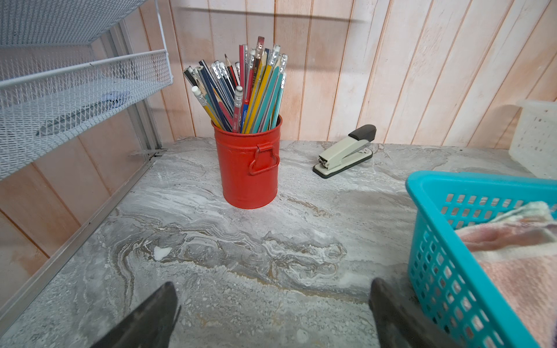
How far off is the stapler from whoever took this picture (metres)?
0.37 m

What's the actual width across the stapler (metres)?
0.06 m

